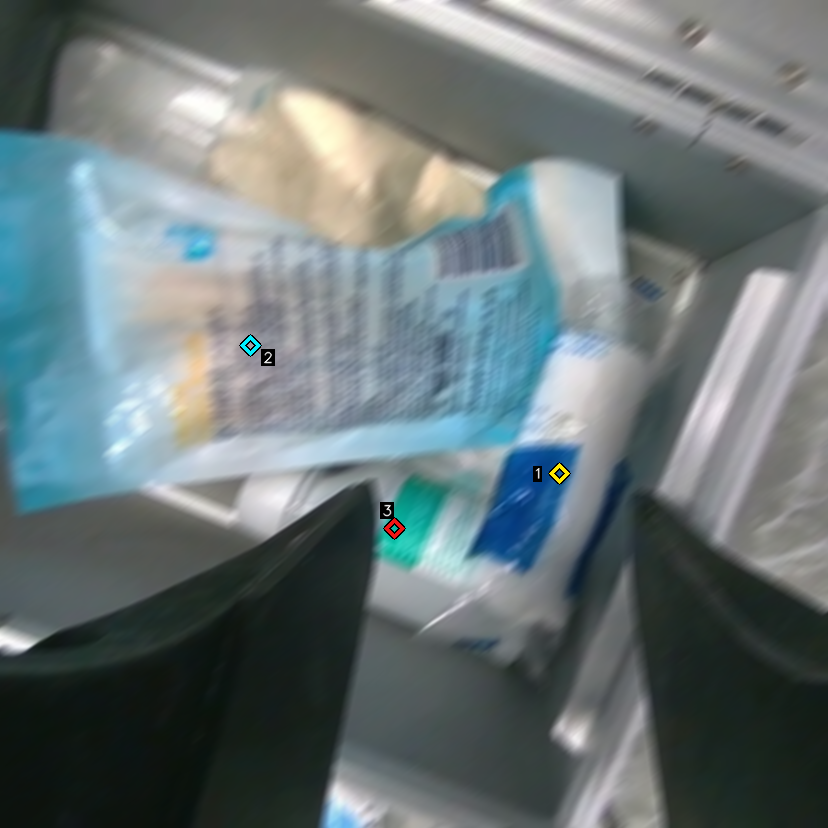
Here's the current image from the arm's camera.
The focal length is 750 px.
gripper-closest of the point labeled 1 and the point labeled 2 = point labeled 1
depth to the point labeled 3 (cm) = 22.6
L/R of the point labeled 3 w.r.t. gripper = left
